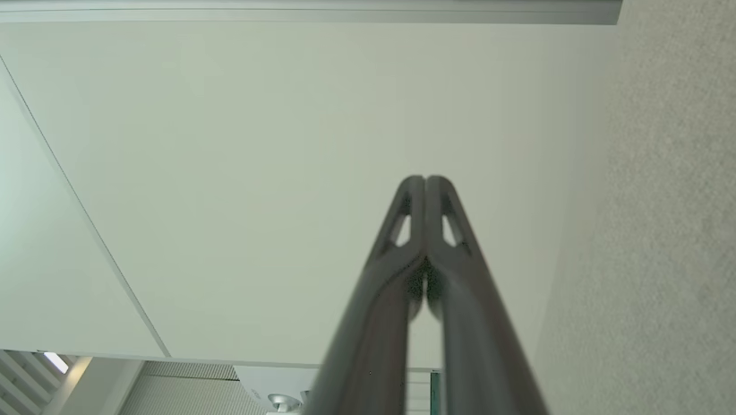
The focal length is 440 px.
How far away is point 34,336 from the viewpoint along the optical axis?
4.455 feet

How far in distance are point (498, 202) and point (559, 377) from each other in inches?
16.70

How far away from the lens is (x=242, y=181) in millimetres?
903

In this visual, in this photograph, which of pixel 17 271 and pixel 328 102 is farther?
pixel 17 271

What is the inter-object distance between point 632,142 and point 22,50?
36.37 inches

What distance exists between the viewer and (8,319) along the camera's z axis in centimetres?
131.7

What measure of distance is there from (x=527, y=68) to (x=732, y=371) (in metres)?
0.57

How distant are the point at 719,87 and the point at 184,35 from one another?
2.408ft

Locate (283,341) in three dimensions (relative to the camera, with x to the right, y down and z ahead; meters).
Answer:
(-0.221, 0.355, 1.256)

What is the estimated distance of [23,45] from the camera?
763mm

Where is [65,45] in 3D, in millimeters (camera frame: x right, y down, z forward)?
(-490, -266, 753)

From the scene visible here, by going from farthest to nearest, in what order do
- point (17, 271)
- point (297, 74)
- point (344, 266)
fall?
point (17, 271), point (344, 266), point (297, 74)

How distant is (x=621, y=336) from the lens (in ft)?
0.99

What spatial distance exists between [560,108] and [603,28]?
0.472 ft

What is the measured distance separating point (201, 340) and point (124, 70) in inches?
30.68

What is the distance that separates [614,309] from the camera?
12.38 inches

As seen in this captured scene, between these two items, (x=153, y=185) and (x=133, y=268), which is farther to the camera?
(x=133, y=268)

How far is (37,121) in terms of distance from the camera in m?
0.87

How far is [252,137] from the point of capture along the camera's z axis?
83.0 cm

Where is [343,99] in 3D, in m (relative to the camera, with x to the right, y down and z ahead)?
(-0.042, -0.185, 0.751)

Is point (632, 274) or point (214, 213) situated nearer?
point (632, 274)

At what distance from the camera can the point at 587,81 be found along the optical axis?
2.141ft

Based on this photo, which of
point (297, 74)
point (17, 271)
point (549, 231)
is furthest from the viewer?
point (17, 271)
